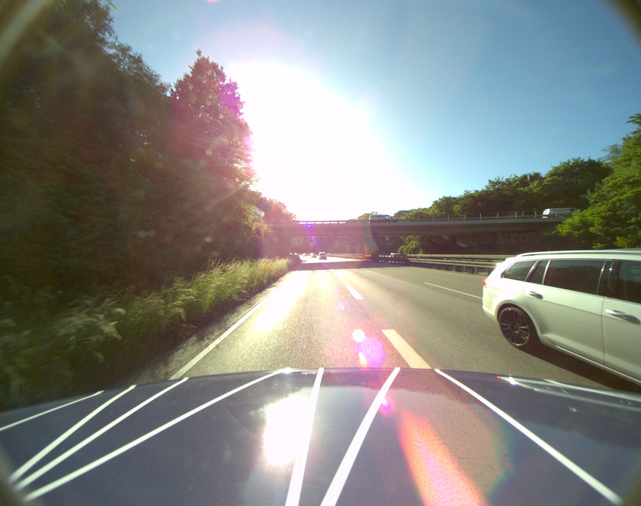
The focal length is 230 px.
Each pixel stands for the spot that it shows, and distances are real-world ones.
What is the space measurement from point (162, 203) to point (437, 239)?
60.3 m

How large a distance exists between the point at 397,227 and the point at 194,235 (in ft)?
107

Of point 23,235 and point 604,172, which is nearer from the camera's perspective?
point 23,235

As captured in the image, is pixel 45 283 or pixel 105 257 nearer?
pixel 45 283

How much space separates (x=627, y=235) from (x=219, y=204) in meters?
34.8

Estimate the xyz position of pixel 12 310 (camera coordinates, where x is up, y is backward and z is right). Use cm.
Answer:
(-117, -473, -650)

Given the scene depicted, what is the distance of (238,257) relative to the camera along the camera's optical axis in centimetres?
1578

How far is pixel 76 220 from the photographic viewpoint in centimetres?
621

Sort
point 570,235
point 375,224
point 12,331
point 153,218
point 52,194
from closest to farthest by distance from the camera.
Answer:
point 12,331 → point 52,194 → point 153,218 → point 570,235 → point 375,224

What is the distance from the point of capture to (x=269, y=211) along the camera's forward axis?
2478 inches

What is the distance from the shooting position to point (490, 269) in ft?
13.6

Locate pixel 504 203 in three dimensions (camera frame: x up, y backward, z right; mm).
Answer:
(10769, -46955, 38211)

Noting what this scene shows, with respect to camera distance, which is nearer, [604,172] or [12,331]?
[12,331]

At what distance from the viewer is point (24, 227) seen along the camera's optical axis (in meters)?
4.89

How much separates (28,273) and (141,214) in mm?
3972

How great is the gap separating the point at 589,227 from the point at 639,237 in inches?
180

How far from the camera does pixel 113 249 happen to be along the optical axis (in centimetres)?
682

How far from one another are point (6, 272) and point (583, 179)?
69.3 m

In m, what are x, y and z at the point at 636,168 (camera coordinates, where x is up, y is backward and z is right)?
(7.42, -19.26, 26.93)

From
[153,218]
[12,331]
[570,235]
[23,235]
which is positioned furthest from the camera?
[570,235]

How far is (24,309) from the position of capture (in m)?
4.90

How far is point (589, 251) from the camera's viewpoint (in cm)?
2289

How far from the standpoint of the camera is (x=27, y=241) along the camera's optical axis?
4.81 meters
